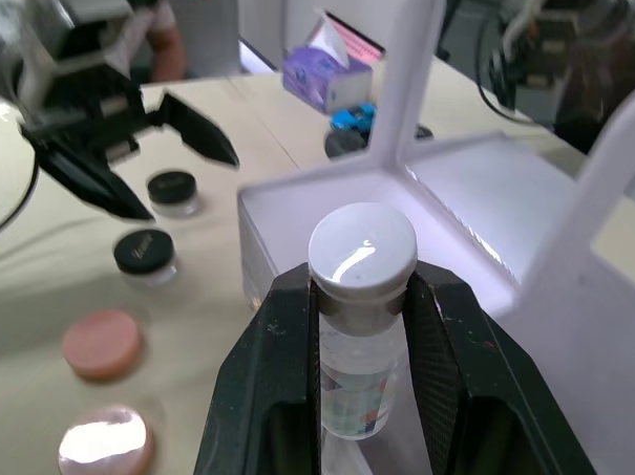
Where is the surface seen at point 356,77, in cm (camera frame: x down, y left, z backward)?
(-25.5, -6.2, -65.1)

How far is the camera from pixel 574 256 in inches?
8.06

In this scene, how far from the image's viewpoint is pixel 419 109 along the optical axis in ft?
0.990

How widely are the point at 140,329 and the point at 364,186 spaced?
0.217 m

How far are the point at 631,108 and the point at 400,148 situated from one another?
0.594ft

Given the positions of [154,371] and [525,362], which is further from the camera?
[154,371]

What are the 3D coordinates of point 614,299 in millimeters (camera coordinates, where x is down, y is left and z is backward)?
(38, -181, -246)

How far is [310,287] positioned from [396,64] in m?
0.231

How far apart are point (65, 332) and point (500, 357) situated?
361 millimetres

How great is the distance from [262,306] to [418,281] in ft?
0.108

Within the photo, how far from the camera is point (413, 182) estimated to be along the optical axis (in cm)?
31.3

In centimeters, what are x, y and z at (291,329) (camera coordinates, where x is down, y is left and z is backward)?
(1.5, 0.4, -6.8)

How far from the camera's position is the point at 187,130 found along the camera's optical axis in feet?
0.985

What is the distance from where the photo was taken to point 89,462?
26.0 centimetres

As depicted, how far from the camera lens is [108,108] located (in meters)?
0.260

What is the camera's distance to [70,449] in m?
0.262

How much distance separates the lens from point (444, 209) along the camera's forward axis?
11.26 inches

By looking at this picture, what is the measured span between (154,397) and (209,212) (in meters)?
0.212

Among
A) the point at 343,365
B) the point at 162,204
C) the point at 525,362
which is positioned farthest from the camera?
the point at 162,204

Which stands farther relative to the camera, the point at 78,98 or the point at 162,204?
the point at 162,204

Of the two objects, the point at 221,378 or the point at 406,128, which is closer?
the point at 221,378

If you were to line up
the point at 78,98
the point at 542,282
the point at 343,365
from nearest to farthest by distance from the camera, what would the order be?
the point at 343,365 < the point at 542,282 < the point at 78,98

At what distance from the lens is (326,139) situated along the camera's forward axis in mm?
544
